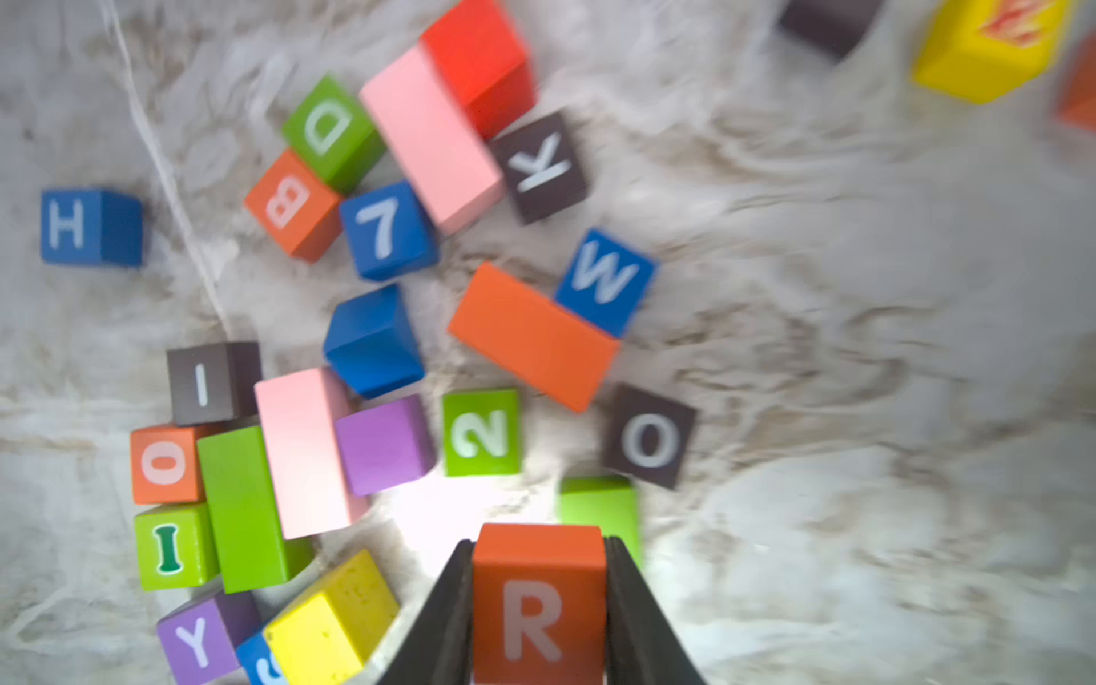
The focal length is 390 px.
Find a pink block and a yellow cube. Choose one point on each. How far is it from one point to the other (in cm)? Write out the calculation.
Pink block: pixel (439, 150), depth ≈ 14.6 cm
Yellow cube: pixel (325, 633), depth ≈ 13.5 cm
Offset in the image plane ≈ 16.7 cm
Depth offset = 14.6 − 13.5 = 1.1 cm
Distance = √(offset in the image plane² + depth offset²) = √(16.7² + 1.1²) = 16.7 cm
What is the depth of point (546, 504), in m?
0.157
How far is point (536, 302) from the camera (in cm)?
14.3
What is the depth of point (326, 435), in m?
0.150
